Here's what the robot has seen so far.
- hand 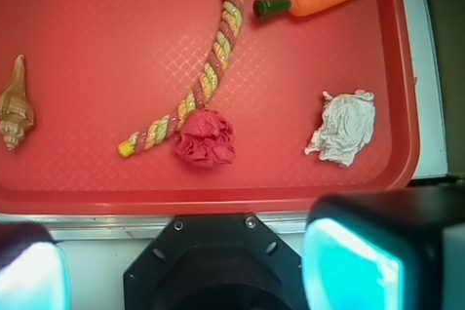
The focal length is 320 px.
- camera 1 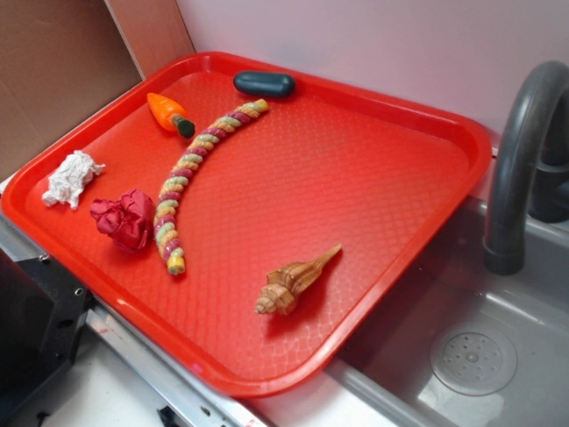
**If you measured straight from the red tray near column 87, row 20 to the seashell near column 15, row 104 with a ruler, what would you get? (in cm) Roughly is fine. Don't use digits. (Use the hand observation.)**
ten centimetres

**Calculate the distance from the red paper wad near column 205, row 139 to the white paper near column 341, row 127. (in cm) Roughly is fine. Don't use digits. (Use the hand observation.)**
twelve centimetres

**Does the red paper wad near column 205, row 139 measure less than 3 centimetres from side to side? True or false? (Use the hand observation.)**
false

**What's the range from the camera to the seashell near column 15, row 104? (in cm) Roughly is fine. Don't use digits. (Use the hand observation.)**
twenty-seven centimetres

